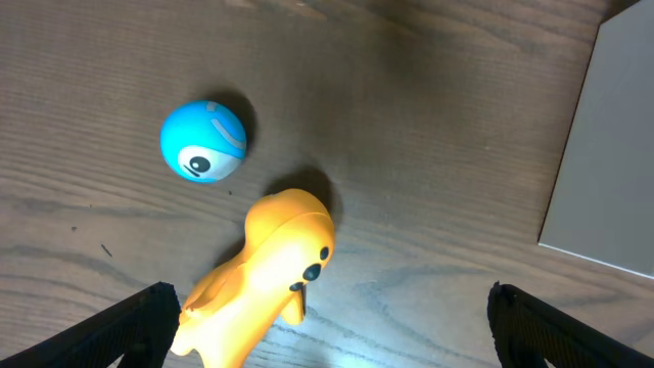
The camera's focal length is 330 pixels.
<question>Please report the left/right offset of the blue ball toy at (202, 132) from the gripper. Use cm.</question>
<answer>8.3 cm to the left</answer>
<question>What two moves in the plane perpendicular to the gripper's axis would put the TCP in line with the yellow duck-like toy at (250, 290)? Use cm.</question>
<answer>4.9 cm to the left, 8.0 cm down</answer>
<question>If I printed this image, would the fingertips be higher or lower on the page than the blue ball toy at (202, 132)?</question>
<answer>lower</answer>
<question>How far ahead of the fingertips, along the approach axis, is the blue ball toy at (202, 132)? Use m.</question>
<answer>0.140 m</answer>
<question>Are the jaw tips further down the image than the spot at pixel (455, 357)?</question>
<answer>no</answer>
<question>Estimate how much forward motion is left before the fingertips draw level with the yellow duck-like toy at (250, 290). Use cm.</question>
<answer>8.8 cm</answer>
